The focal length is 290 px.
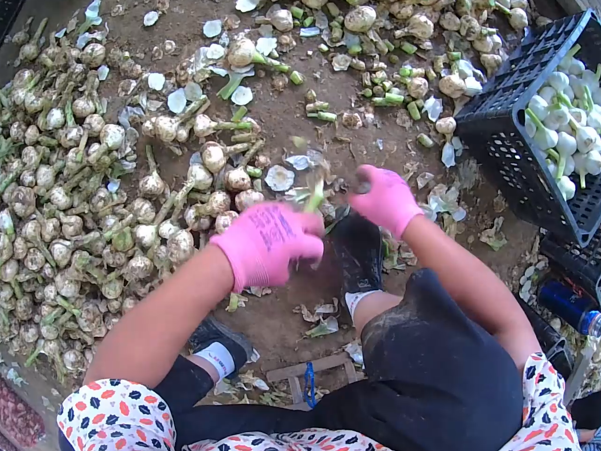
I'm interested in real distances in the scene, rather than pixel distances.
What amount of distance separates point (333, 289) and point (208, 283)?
1.223 ft

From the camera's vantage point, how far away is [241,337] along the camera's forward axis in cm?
63.8

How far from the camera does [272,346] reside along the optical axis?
0.653m

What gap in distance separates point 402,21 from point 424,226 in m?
0.410

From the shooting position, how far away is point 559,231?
411 mm

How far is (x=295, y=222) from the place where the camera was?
311 millimetres

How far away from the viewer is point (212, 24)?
0.435m

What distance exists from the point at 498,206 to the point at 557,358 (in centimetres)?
40.5

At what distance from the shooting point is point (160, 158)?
52.6cm

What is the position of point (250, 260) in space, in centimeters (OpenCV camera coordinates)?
(-5.2, 3.5, 29.2)

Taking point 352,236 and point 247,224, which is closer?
point 247,224

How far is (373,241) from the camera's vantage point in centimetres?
53.3

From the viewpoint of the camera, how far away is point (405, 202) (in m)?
0.389

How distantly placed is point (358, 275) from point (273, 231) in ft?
0.859

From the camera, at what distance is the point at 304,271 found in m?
0.603

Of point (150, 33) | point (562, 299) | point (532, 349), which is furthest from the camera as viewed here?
point (562, 299)

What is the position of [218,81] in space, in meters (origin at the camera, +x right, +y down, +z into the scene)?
(-0.157, -0.281, 0.495)

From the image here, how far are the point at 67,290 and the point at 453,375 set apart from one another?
684mm

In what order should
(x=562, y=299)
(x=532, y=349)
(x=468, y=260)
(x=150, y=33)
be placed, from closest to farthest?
1. (x=532, y=349)
2. (x=468, y=260)
3. (x=150, y=33)
4. (x=562, y=299)

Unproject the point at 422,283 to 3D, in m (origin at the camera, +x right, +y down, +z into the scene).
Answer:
(0.132, 0.061, 0.288)

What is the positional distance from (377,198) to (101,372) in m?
0.441
